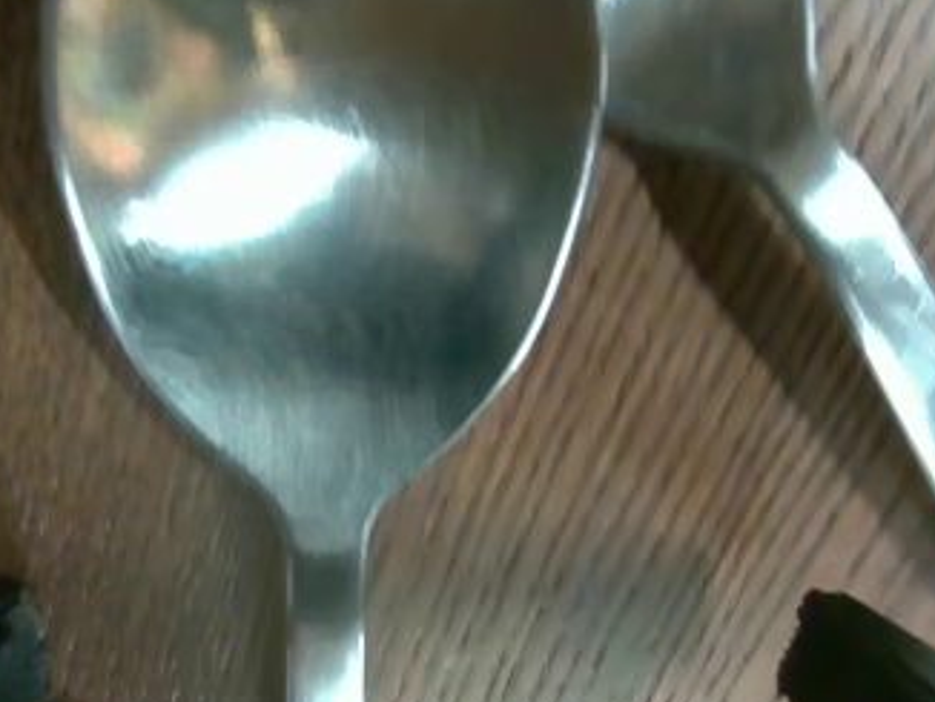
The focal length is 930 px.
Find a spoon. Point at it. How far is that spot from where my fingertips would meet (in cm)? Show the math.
Where the fingertips would meet: at (414, 633), depth: about 9.5 cm
Spoon: at (325, 47), depth: about 7.5 cm
Ahead = object depth - fingertip depth = 7.5 - 9.5 = -2.0 cm
Right of the fingertips: about -0.7 cm
Down from the fingertips: about -5.5 cm
Total distance = sqrt(ahead^2 + right^2 + down^2) = sqrt((-2.0)^2 + (-0.7)^2 + (-5.5)^2) = 5.9 cm
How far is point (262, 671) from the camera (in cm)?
10.2
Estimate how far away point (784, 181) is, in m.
0.085
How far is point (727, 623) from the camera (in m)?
0.107
